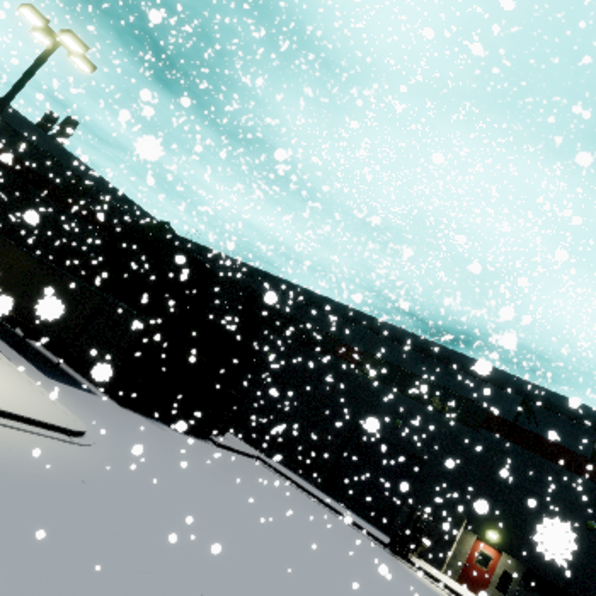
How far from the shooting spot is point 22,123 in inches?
1526

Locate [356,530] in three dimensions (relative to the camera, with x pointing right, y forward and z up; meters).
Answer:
(3.18, 27.81, -11.76)

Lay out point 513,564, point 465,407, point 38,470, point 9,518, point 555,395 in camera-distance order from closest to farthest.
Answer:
point 9,518, point 38,470, point 513,564, point 555,395, point 465,407

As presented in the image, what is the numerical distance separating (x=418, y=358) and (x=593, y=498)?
12.2 m

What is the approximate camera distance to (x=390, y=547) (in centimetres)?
2661

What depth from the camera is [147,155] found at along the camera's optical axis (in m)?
3.52

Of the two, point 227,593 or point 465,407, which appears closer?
point 227,593

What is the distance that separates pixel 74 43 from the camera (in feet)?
56.9

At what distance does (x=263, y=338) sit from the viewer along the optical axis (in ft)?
131

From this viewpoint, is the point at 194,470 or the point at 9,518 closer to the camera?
the point at 9,518

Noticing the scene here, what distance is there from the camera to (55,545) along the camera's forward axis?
1055 cm

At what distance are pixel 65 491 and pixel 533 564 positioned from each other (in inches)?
877

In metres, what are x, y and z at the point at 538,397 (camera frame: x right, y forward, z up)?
(13.25, 28.24, -5.48)

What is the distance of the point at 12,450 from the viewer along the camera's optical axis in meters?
14.1

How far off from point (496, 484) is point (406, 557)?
239 inches

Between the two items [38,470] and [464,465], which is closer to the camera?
[38,470]

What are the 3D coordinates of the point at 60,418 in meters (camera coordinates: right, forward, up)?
(-7.00, 18.07, -3.64)

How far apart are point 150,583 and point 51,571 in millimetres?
1998

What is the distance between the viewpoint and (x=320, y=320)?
38106mm

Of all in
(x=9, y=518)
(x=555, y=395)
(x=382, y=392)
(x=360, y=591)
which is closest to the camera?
(x=9, y=518)

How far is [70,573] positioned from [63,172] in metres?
36.7

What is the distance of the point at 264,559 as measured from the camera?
15822mm

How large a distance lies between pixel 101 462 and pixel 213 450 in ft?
40.2
